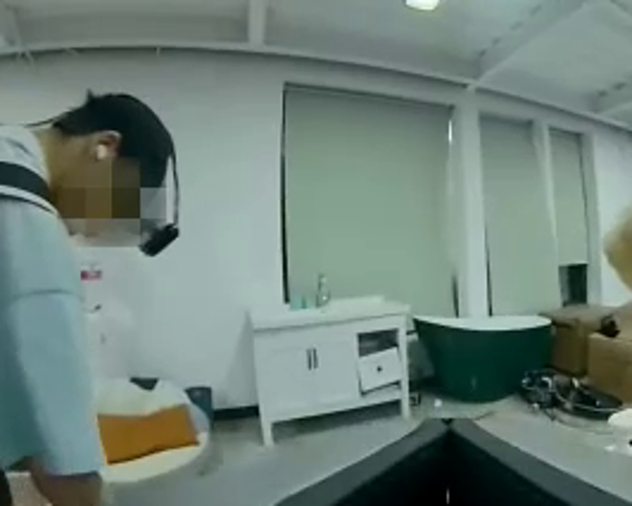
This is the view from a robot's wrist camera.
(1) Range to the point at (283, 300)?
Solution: Roughly 2.81 metres from the viewpoint.
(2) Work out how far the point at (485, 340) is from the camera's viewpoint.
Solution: Estimated at 2.28 metres.
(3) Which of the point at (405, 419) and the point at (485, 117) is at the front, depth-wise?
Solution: The point at (405, 419) is nearer.
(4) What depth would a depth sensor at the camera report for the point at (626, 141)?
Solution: It's 3.44 metres away.
